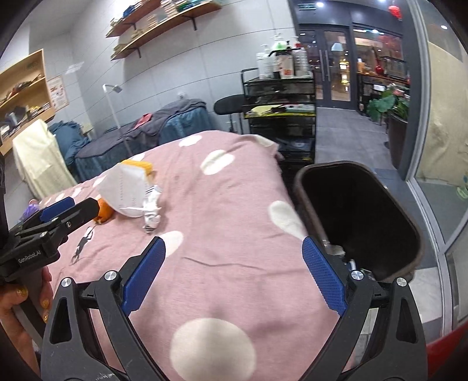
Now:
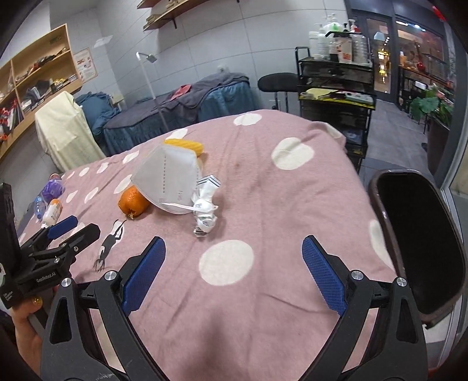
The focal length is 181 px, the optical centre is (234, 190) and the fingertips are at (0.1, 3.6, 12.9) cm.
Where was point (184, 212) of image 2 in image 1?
[138, 214]
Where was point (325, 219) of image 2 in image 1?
[231, 203]
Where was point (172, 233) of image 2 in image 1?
[128, 231]
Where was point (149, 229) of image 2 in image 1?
[112, 229]
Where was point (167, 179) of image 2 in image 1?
[123, 189]
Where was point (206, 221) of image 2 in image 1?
[151, 217]
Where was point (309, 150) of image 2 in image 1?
[230, 157]
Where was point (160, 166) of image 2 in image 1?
[118, 180]
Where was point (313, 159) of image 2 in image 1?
[231, 164]
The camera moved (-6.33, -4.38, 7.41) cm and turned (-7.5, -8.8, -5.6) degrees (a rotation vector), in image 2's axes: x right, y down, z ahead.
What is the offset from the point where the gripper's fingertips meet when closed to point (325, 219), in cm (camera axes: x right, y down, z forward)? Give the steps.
In image 1: (231, 203)
Lens distortion: too large to triangulate
Estimated depth ≈ 17.5 cm
Right of the camera ≈ 9.8 cm
Down from the camera ≈ 3.2 cm
From the fingertips = (right, down, depth) - fingertips = (9.8, 3.2, 17.5) - (0.1, 3.6, 12.9) = (9.7, -0.4, 4.6) cm
Would the fingertips close on that exact spot? no
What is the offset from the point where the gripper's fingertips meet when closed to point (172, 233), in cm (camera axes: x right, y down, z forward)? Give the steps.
In image 1: (128, 231)
Lens distortion: too large to triangulate
Estimated depth ≈ 24.7 cm
Right of the camera ≈ -9.1 cm
Down from the camera ≈ 6.3 cm
From the fingertips = (right, down, depth) - fingertips = (-9.1, 6.3, 24.7) - (0.1, 3.6, 12.9) = (-9.2, 2.7, 11.8) cm
Would the fingertips close on that exact spot? no
